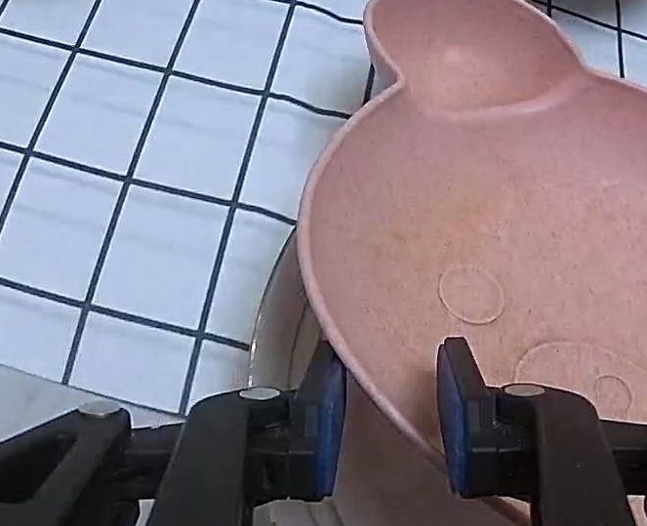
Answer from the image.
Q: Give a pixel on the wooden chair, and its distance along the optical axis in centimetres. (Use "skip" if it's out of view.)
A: skip
Q: Give the depth of the pink bear-shaped plate at (595, 236) relative to the camera. Measure in centimetres. (Use "skip" if it's out of view.)
A: 20.1 cm
Q: How far is the point at (224, 200) located from the point at (107, 191) in centimetres?
A: 4.1 cm
